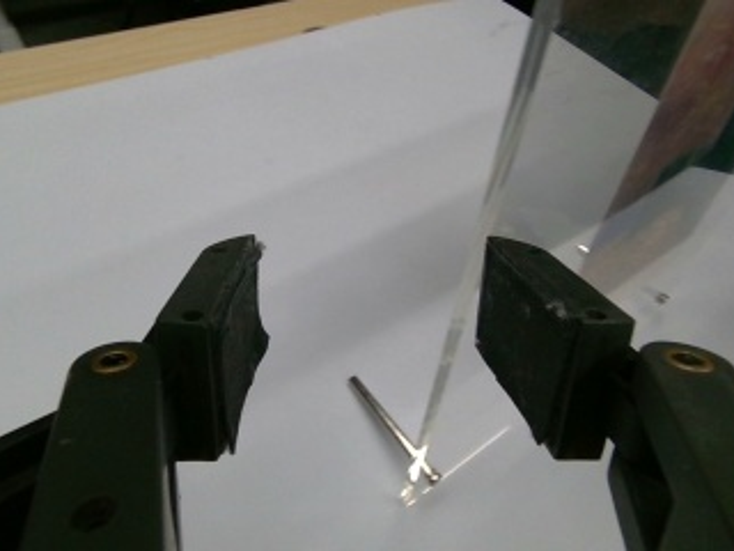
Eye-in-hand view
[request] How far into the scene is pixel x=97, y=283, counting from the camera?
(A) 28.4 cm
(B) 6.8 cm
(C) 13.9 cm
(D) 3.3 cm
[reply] (A)
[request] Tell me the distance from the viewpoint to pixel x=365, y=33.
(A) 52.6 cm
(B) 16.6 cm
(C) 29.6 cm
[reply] (A)
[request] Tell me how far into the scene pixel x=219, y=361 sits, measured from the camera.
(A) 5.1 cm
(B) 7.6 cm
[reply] (B)
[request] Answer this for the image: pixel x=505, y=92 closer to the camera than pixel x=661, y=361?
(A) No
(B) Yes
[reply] (A)
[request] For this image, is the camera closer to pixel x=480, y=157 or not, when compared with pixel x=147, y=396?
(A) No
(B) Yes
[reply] (A)
